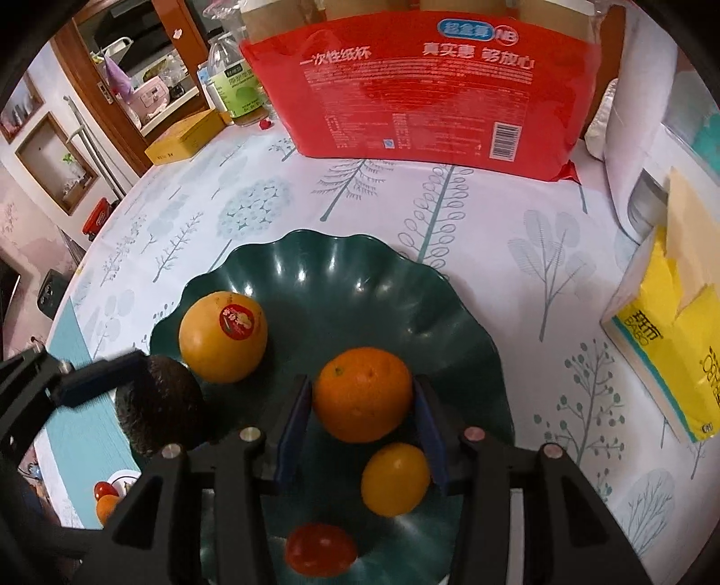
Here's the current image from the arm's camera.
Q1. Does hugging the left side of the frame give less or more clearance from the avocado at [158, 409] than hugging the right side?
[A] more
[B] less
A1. [B] less

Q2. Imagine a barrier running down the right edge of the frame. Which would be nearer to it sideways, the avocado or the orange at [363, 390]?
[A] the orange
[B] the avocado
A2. [A] the orange

